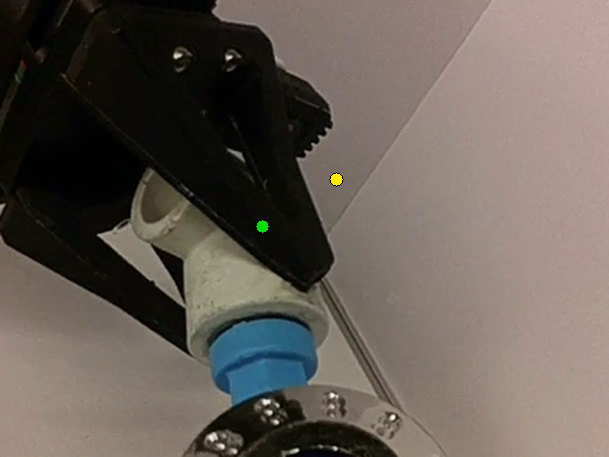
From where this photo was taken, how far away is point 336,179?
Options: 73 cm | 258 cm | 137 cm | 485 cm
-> 73 cm
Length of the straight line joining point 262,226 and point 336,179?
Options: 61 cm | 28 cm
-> 61 cm
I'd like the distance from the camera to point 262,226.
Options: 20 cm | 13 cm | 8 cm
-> 13 cm
